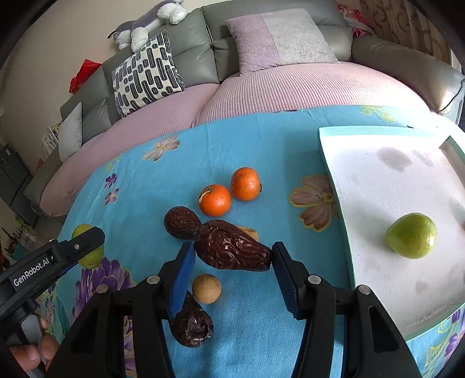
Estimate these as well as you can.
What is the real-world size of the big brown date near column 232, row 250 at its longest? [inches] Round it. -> 2
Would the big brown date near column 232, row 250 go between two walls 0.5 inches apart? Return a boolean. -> False
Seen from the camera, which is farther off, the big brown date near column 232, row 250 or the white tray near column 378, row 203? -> white tray
